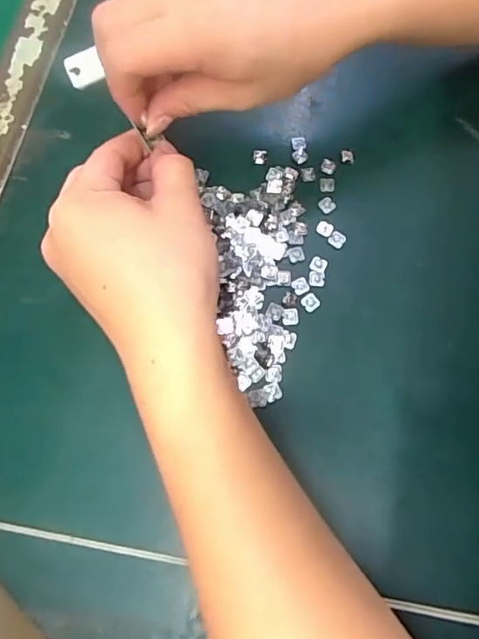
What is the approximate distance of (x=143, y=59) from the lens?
24.8 centimetres

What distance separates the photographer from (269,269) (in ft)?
1.138

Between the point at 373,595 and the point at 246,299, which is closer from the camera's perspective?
the point at 373,595

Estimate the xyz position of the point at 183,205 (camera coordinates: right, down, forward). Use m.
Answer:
(-0.029, -0.062, 0.272)

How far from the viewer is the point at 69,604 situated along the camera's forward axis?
31.3 cm

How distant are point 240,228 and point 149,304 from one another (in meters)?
0.119

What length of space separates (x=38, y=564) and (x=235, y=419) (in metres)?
0.149

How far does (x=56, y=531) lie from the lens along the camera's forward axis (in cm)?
32.3

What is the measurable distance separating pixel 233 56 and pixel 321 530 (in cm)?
23.2

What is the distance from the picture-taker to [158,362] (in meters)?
0.251

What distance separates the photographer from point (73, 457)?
0.319 metres

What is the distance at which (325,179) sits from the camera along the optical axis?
358mm

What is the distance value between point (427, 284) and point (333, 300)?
0.205ft

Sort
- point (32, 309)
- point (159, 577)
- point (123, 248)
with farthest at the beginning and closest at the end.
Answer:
point (32, 309) → point (159, 577) → point (123, 248)

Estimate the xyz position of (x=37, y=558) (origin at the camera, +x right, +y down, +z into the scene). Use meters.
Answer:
(-0.108, 0.124, 0.316)

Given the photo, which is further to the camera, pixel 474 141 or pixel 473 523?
pixel 474 141

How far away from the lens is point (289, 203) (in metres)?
0.355

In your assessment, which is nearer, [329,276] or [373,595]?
[373,595]

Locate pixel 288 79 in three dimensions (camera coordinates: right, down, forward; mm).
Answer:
(27, -133, 268)

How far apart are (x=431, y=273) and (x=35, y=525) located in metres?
0.280

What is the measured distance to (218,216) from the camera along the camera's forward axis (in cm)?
35.6

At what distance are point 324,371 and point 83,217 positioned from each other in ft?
0.567

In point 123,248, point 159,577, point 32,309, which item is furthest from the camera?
point 32,309
